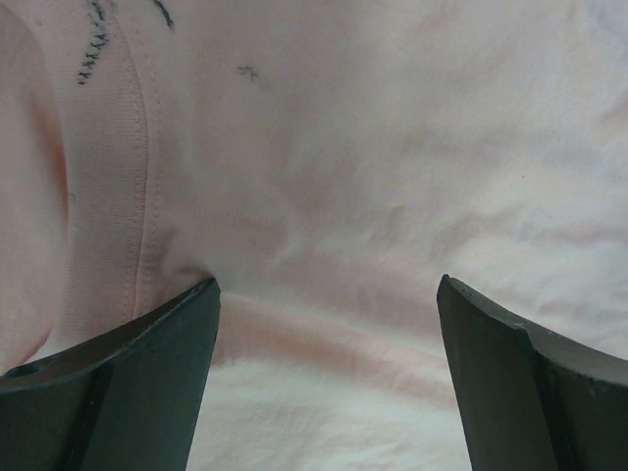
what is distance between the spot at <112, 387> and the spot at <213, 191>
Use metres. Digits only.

0.075

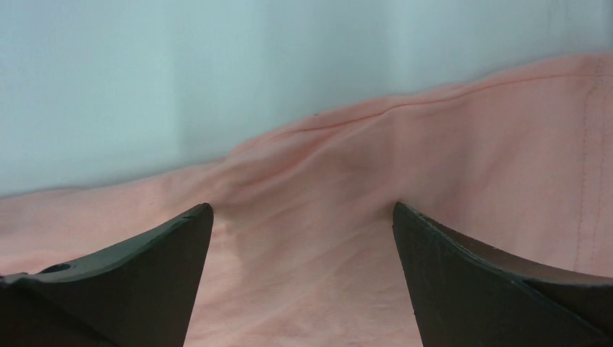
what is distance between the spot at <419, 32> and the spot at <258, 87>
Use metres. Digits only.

0.084

